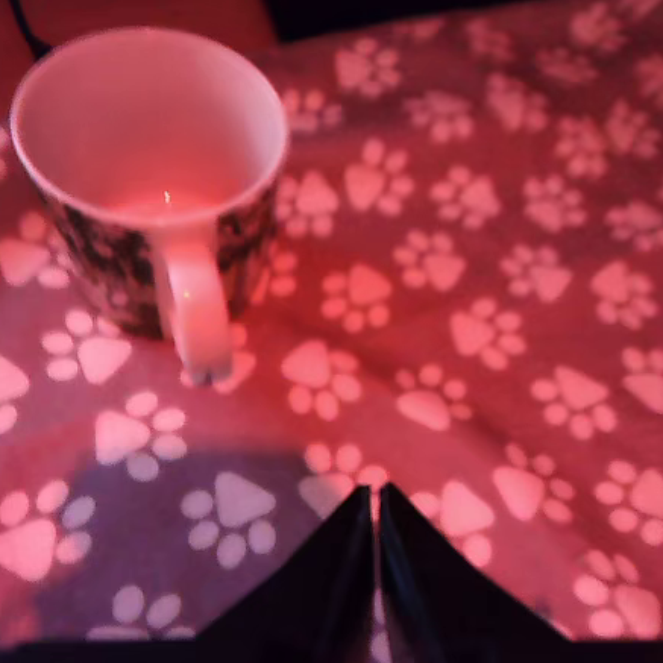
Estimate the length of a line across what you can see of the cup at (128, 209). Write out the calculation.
Actual size ≈ 10.1 cm
Edge pixels: (95, 307), (190, 34)
Apparent size = √((190 - 95)² + (307 - 34)²) = 289 px
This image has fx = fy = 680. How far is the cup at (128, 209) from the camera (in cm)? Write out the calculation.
Distance = focal length × actual size / apparent size = 680 × 10.1 / 289 = 23.8 cm
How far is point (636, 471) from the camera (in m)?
0.27
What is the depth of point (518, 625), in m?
0.08
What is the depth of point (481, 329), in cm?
28.8
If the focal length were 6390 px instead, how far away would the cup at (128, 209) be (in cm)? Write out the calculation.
Distance = focal length × actual size / apparent size = 6390 × 10.1 / 289 = 223.3 cm
